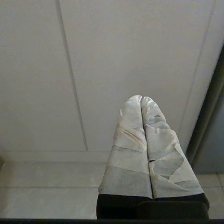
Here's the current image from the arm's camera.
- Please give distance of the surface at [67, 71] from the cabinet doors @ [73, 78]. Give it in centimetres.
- Close to 3.1 centimetres.
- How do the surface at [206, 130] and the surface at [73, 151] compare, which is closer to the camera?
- The surface at [206, 130] is in front.
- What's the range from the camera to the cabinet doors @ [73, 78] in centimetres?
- I'd estimate 74.5 centimetres.
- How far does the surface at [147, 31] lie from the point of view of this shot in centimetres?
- Maybe 61.2 centimetres.
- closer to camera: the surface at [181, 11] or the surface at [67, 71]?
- The closer one is the surface at [181, 11].
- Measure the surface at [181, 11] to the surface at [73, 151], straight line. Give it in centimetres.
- Best guess: 81.8 centimetres.
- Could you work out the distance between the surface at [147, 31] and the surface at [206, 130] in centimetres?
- It's about 50.2 centimetres.
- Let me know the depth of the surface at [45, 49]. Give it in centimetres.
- 66.6 centimetres, roughly.
